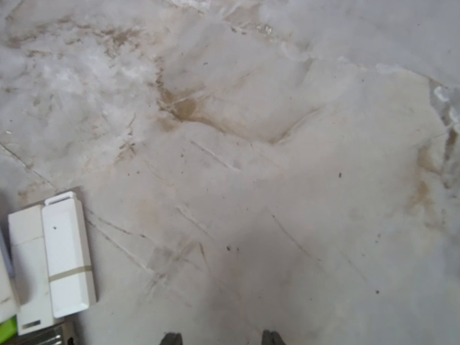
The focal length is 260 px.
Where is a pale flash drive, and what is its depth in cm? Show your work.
Location: (63, 217)
Edges: (59, 194), (75, 312)
Size in pixels = sqrt((75 - 59)**2 + (312 - 194)**2) = 119 px
True size ~ 5.6 cm
Depth = focal length * true size / size in pixels = 260 * 5.6 / 119 = 12.2 cm
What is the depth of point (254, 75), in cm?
14.1
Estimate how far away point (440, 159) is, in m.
0.12
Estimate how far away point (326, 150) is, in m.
0.13
